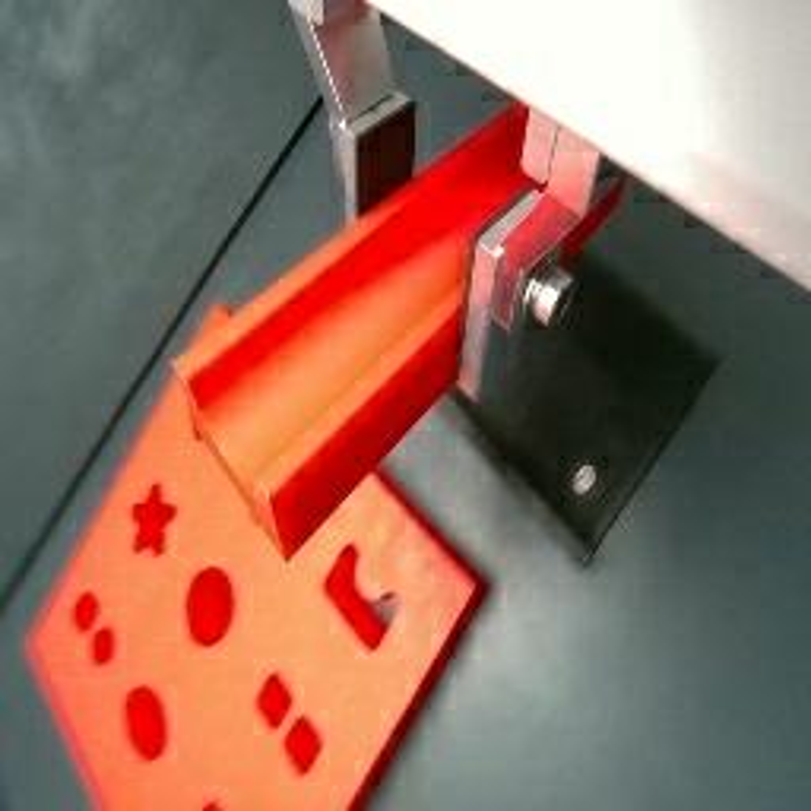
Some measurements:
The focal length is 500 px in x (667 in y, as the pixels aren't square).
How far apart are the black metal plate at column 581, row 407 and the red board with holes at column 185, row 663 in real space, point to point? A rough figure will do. 268 millimeters
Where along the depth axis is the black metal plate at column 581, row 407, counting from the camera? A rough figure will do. 294 millimeters
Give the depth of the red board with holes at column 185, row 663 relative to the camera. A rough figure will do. 305 millimeters
